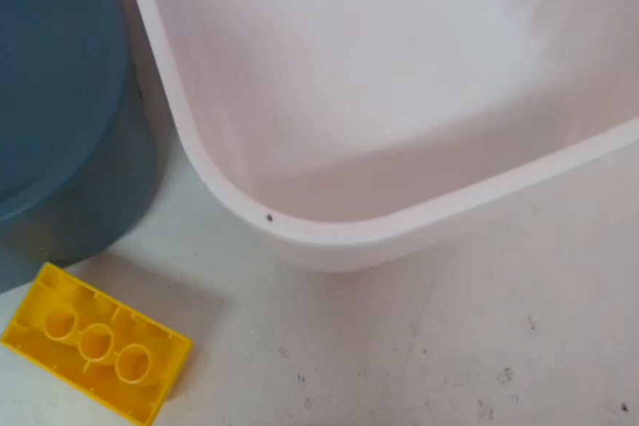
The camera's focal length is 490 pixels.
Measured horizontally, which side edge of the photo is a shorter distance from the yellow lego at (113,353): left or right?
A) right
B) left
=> B
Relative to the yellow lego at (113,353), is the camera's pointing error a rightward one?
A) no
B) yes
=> B
